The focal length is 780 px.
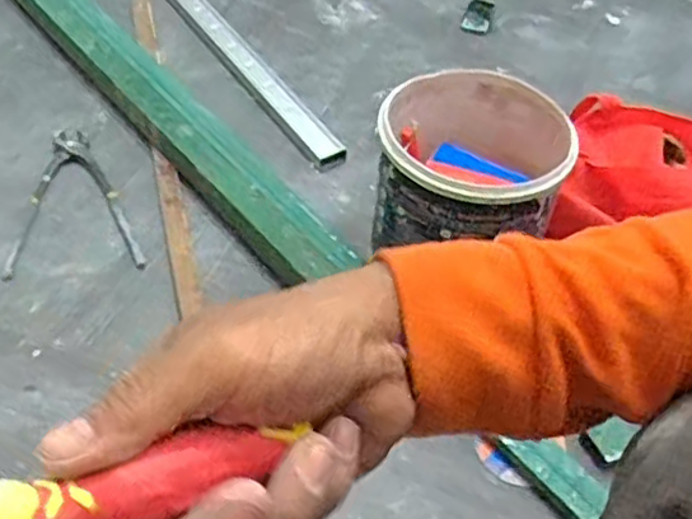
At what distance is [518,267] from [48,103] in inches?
34.68

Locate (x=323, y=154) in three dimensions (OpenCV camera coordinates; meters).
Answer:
(-0.027, -0.127, 0.943)

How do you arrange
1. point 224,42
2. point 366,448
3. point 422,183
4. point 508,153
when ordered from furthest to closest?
point 224,42
point 508,153
point 422,183
point 366,448

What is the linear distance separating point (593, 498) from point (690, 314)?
1.389ft

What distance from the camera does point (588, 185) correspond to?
815mm

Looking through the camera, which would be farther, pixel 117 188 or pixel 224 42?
pixel 224 42

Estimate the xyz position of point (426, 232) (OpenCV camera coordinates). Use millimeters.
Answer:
(76, -26, 730)

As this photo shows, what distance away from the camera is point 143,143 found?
0.958 m

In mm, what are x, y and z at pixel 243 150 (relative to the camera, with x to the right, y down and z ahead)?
(-121, -129, 926)

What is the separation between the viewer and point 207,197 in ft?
2.901

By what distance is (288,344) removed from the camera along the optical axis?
0.247 metres

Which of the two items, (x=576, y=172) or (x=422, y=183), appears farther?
(x=576, y=172)

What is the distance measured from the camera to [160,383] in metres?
0.240

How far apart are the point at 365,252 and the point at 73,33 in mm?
532

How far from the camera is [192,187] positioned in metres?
0.908

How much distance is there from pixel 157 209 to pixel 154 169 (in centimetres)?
7.0

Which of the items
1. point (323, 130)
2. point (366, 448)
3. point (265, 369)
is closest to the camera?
point (265, 369)

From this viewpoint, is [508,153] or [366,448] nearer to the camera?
[366,448]

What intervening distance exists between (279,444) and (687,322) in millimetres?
155

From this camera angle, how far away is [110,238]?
855 millimetres

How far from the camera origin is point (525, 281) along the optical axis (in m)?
0.283

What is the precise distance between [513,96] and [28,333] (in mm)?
533

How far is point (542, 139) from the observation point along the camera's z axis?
828mm
